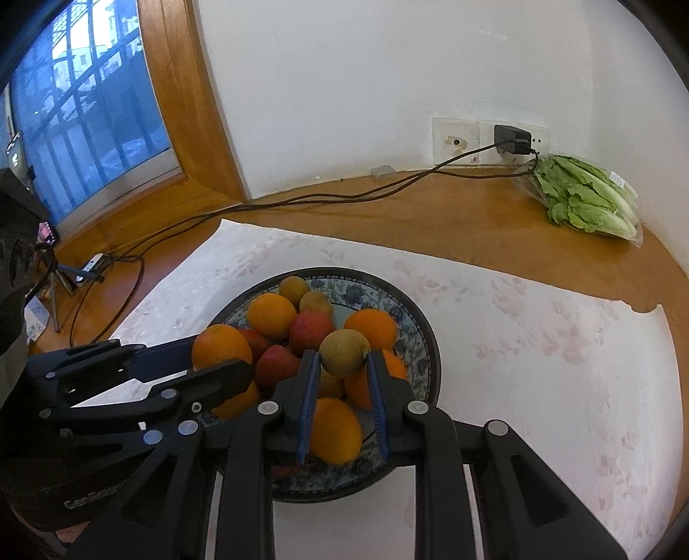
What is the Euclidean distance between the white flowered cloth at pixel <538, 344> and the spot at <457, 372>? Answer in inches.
2.9 inches

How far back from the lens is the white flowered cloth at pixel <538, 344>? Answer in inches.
6.3 inches

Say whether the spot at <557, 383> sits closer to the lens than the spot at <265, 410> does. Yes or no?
no

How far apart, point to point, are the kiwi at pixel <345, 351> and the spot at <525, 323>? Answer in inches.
6.0 inches

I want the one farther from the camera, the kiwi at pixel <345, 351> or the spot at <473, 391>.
the spot at <473, 391>

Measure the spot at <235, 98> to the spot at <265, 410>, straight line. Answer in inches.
16.8 inches

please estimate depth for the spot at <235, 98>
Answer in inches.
12.0 inches

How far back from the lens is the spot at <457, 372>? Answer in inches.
6.3 inches

